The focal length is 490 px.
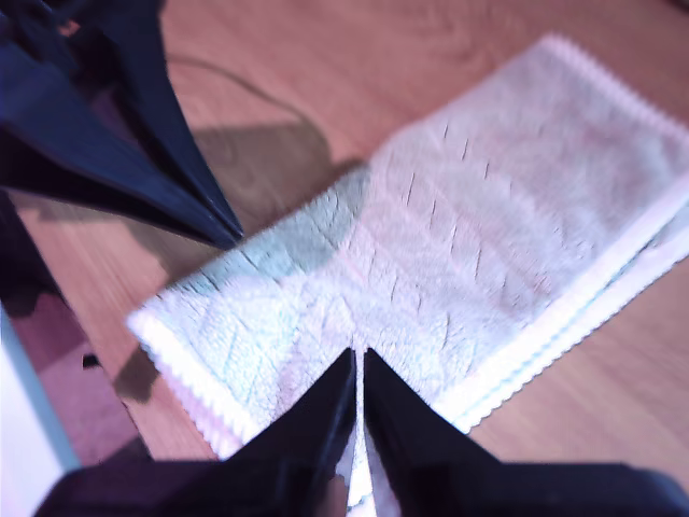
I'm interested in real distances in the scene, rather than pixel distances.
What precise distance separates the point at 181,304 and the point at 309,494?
0.192m

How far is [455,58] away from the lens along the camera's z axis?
317mm

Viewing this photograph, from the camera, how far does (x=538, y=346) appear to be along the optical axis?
21.7 centimetres

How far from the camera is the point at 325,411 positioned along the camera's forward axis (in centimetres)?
9.4

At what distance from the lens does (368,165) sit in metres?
0.274

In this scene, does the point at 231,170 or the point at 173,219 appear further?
the point at 231,170

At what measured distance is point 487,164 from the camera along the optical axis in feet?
0.889

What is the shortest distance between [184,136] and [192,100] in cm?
16.0

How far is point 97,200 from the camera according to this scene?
175 millimetres

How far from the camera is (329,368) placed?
0.116 metres

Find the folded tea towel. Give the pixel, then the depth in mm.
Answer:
[453, 227], 250 mm

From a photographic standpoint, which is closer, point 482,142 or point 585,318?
point 585,318

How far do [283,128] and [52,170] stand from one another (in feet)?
0.486

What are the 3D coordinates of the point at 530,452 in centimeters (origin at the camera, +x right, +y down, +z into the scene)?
(7.2, 7.8, 19.8)

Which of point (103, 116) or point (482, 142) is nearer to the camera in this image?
point (103, 116)

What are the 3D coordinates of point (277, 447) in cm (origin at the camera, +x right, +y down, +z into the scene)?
(-1.2, 3.1, 8.2)

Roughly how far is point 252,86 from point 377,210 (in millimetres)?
129

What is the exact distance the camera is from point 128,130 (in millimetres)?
174
